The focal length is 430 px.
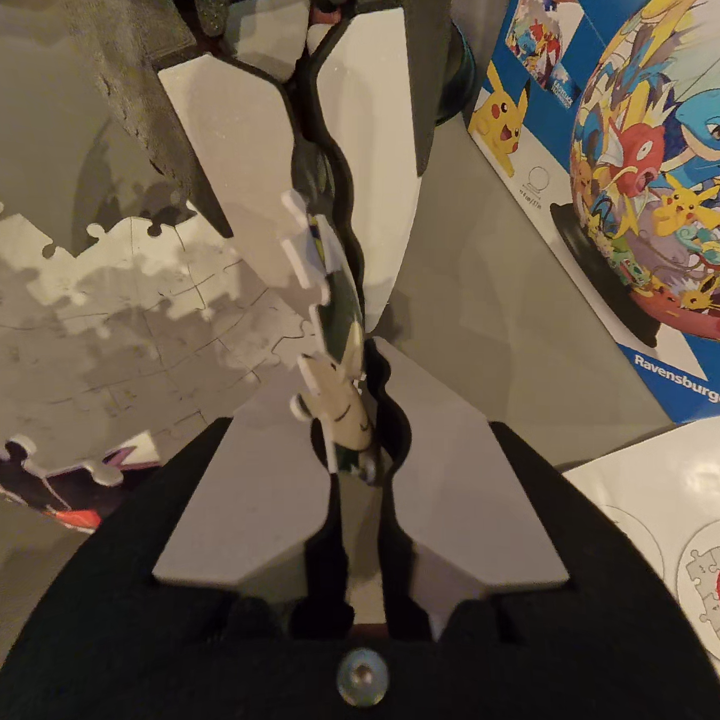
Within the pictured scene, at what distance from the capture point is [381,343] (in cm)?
12.6

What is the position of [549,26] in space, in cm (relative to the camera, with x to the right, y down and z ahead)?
(7.4, -12.9, 17.5)

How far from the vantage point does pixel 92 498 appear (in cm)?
9.7

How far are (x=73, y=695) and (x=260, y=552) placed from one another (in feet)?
0.087

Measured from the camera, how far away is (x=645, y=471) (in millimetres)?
198

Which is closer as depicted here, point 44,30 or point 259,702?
point 259,702

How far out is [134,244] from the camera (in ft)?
0.587

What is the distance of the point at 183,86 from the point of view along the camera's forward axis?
0.354ft

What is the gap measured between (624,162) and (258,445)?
0.176 meters

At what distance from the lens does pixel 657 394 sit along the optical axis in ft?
0.676

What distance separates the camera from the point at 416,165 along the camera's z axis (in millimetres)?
133

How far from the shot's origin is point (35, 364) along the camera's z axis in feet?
0.456

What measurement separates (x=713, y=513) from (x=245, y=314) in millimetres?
232

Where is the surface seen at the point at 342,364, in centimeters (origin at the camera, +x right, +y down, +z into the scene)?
(-0.4, 0.1, 9.9)

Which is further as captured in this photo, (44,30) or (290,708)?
(44,30)

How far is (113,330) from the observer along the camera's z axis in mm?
172

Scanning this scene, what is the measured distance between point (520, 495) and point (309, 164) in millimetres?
151

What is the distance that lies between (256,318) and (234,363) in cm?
2.2

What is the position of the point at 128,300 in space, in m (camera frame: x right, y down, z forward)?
(-0.095, -0.024, 0.179)

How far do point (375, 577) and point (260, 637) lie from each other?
0.142m
